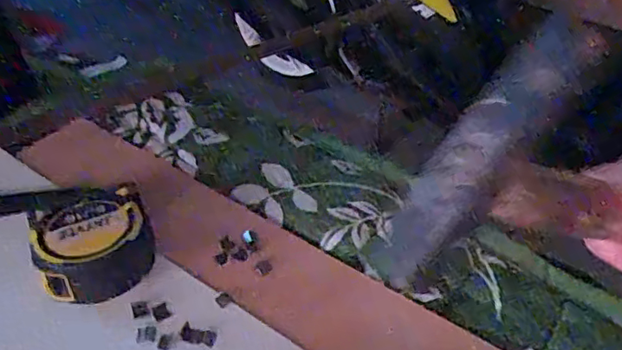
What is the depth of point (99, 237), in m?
0.331
